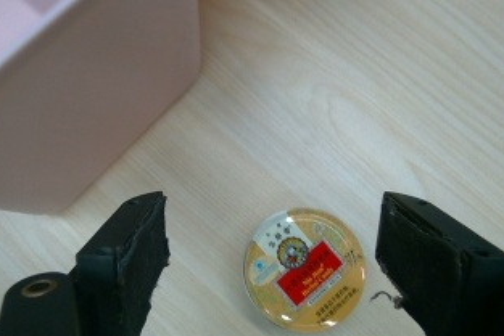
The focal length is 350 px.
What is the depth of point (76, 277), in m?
0.068
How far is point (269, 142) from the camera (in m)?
0.233
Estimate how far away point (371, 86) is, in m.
0.244
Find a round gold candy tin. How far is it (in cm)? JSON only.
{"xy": [305, 261], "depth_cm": 19.8}
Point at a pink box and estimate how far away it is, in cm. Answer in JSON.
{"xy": [41, 79], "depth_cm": 11.5}
